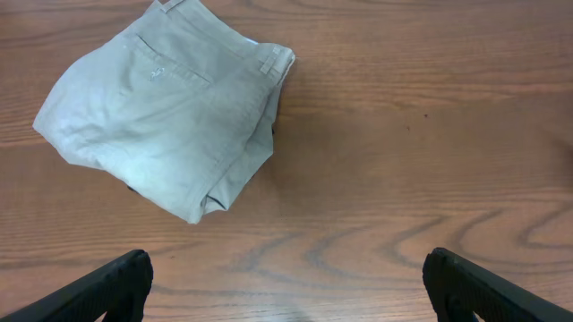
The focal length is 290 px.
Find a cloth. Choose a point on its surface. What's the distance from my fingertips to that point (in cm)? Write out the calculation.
Where the fingertips would meet: at (285, 264), depth ≈ 9.5 cm
Cloth: at (158, 113), depth ≈ 34.2 cm
Forward = object depth - fingertip depth = 34.2 - 9.5 = 24.7 cm
Right of the fingertips ≈ -15.3 cm
Down from the fingertips ≈ -9.1 cm
Straight-line distance = √(forward² + right² + down²) = √(24.7² + (-15.3)² + (-9.1)²) = 30.4 cm
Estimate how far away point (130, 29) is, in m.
0.378
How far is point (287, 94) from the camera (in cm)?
48.8
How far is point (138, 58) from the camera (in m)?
0.369
